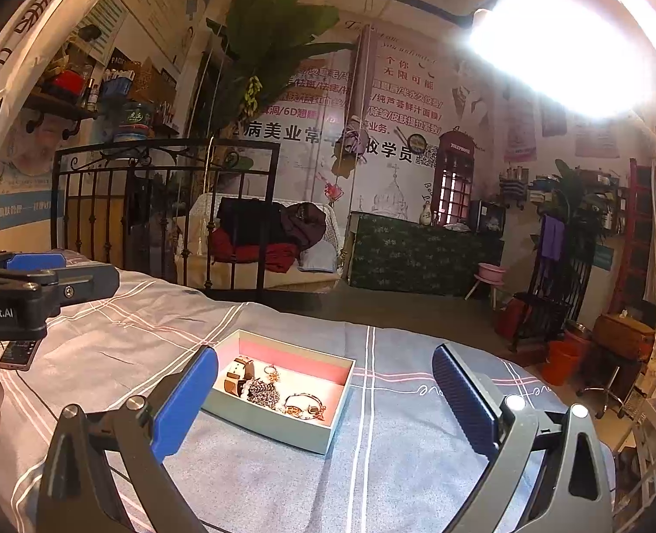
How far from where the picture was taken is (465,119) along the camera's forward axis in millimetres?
2854

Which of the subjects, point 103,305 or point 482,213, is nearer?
point 103,305

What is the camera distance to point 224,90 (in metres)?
1.736

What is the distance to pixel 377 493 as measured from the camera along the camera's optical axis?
0.647 feet

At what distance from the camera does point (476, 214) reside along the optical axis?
2.883m

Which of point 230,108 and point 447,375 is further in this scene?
point 230,108

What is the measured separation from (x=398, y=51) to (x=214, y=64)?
2258 millimetres

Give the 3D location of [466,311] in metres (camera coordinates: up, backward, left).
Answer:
(-0.442, -2.384, -1.374)

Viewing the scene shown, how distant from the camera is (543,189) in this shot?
206.1 centimetres

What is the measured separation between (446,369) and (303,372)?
347 mm

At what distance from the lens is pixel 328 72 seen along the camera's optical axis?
2.493m

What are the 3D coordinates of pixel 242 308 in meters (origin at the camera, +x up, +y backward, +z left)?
(-0.098, -0.602, 0.201)

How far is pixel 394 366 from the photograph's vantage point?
0.456 metres

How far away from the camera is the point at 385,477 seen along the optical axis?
22.0 cm

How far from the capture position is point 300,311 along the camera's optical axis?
195.6 centimetres

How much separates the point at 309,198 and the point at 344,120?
979mm

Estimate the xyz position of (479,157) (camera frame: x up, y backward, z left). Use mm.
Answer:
(1469, -2980, -2037)

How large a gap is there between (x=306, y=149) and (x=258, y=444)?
9.361 feet

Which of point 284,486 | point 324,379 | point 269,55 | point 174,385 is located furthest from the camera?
point 269,55

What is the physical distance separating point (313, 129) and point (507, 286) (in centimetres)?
286.3

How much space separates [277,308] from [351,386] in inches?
63.68

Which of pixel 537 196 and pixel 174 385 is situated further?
pixel 537 196

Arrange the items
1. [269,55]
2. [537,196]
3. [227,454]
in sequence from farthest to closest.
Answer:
1. [537,196]
2. [269,55]
3. [227,454]
